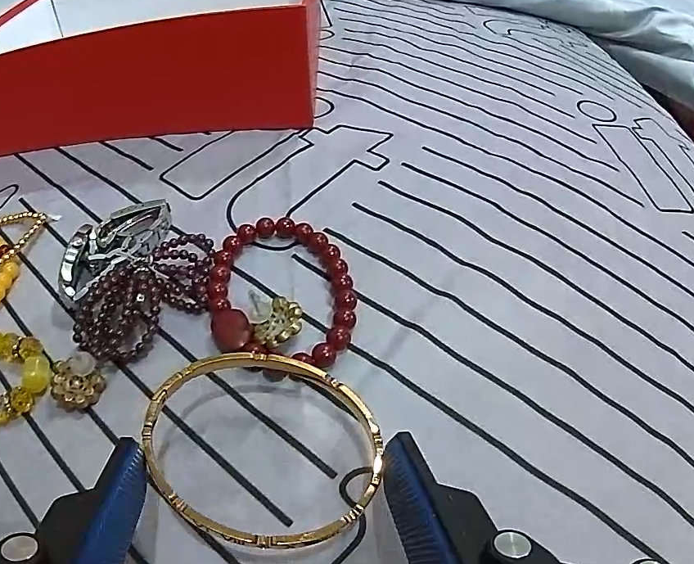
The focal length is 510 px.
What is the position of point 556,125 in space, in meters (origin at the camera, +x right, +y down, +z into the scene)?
(0.120, -0.088, 0.259)

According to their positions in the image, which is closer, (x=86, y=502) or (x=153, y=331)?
(x=86, y=502)

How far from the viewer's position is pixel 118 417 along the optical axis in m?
0.14

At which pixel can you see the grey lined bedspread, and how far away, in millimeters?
(550,346), 164 millimeters

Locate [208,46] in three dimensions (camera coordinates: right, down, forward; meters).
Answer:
(-0.060, -0.110, 0.210)

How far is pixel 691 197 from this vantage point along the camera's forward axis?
8.83 inches

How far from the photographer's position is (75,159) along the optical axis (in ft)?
0.78

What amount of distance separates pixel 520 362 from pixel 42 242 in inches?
7.92

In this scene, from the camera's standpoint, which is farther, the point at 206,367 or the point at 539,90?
the point at 539,90

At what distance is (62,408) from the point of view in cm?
14.4

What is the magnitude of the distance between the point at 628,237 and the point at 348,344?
138 millimetres

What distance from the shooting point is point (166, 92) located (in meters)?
0.23

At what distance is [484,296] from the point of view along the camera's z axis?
0.585ft

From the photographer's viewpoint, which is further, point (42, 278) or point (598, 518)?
point (42, 278)

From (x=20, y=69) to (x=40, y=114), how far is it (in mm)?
30

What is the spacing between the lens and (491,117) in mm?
262

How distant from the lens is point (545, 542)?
0.396 feet

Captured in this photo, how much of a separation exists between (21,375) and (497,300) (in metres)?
0.17
